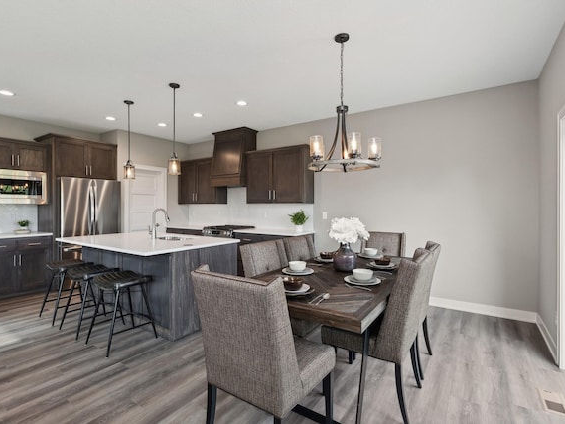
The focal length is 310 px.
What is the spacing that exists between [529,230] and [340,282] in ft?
8.60

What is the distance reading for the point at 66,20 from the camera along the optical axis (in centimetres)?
228

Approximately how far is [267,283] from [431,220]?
10.8 feet

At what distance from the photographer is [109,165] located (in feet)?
17.4

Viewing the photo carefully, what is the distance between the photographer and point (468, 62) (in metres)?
2.92

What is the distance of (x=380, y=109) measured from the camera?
4.26 m

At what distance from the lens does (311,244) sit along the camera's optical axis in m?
3.28

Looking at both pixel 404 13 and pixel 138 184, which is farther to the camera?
pixel 138 184

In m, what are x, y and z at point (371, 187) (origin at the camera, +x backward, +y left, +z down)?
(-4.34, -1.25, -0.35)

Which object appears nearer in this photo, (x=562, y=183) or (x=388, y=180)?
(x=562, y=183)

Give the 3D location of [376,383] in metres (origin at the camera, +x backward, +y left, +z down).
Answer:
(-2.22, -0.68, 1.23)

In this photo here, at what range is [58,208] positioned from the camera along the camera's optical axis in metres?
4.62

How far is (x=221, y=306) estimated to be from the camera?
1.37 m

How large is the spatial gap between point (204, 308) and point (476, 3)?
2.59 meters

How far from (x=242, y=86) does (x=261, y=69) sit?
0.52m

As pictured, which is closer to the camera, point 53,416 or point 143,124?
point 53,416

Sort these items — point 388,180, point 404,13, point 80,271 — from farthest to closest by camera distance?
point 388,180
point 80,271
point 404,13

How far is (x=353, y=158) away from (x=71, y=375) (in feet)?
8.77

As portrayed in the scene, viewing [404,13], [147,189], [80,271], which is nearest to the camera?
[404,13]

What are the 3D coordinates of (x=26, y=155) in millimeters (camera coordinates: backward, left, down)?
(-4493, 3743, -826)

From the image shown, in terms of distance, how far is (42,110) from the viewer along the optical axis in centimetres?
433

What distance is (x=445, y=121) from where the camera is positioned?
381cm

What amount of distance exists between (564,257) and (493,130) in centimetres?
171
